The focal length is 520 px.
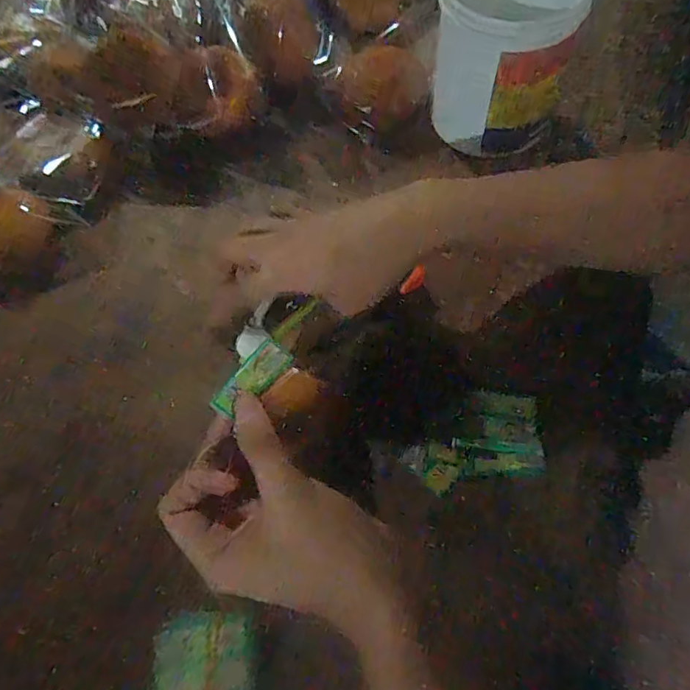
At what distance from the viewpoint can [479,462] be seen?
35.0 centimetres

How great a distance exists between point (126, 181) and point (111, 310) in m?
0.114

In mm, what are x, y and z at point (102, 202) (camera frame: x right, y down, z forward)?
(-200, -119, 432)

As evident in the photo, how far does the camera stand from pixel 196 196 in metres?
0.445

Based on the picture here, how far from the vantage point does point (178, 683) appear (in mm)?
287

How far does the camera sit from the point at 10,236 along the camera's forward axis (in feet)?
1.368

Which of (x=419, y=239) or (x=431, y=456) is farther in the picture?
(x=419, y=239)

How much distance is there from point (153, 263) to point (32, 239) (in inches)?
3.74

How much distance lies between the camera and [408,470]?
0.351m

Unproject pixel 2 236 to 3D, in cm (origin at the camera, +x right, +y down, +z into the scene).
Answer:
(-27.1, -8.6, 41.7)

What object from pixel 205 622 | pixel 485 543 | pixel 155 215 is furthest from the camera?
pixel 155 215

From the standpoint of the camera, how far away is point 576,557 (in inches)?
12.65

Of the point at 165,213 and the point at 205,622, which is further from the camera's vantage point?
the point at 165,213

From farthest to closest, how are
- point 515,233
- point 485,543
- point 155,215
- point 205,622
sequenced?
point 155,215
point 515,233
point 485,543
point 205,622

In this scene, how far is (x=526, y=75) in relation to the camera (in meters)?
0.367

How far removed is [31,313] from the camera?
0.404 meters

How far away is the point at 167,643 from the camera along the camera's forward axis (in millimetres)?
302

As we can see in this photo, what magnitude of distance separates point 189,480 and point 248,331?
12.3cm

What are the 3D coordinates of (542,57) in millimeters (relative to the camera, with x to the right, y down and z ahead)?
(140, -203, 354)

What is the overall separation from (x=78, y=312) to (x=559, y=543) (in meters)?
0.383

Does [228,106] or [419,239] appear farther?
[228,106]

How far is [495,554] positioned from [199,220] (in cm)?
33.9
